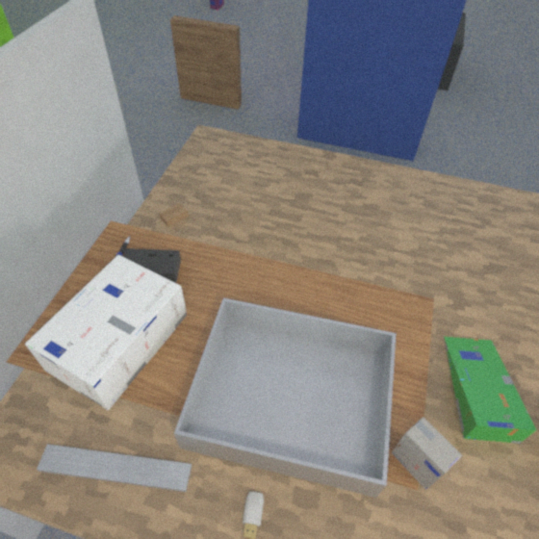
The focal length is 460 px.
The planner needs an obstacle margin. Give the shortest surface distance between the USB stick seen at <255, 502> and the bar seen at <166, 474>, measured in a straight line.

0.065 m.

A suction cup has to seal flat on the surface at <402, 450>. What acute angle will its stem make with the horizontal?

0 degrees.

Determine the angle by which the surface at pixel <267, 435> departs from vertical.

90 degrees.

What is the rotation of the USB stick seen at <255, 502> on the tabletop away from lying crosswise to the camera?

82 degrees.

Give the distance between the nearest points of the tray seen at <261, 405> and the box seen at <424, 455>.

0.013 m.

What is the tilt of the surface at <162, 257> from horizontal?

0 degrees.

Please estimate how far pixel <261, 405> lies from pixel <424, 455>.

0.188 m.

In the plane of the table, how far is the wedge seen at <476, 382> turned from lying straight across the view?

86 degrees.

